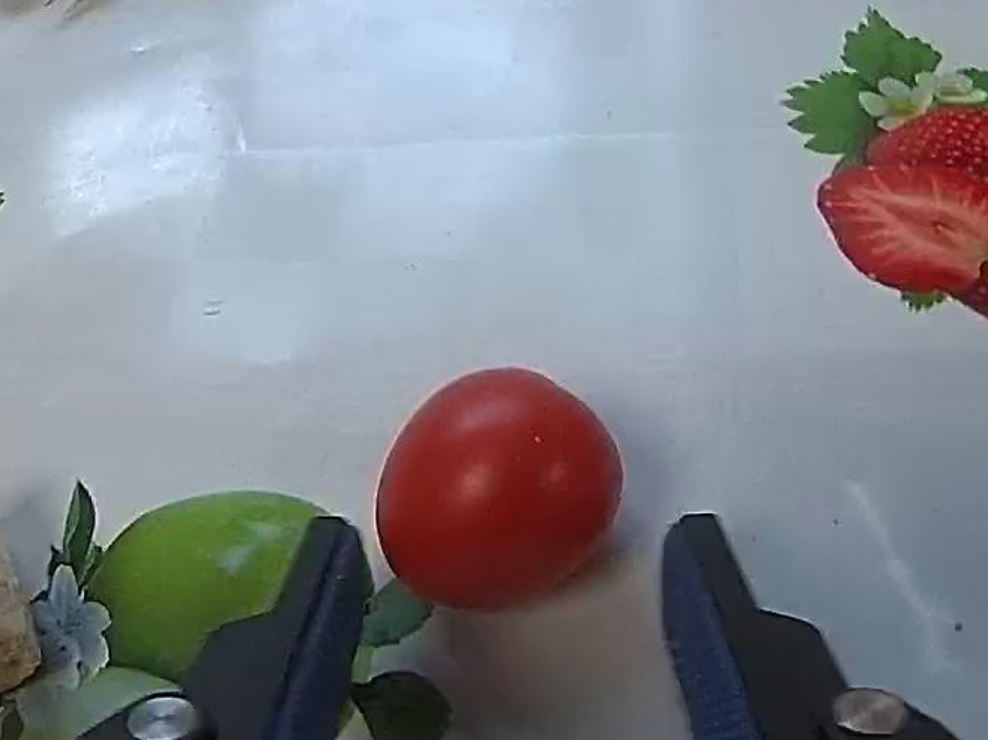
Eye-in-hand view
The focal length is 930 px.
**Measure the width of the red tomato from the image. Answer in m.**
0.030 m

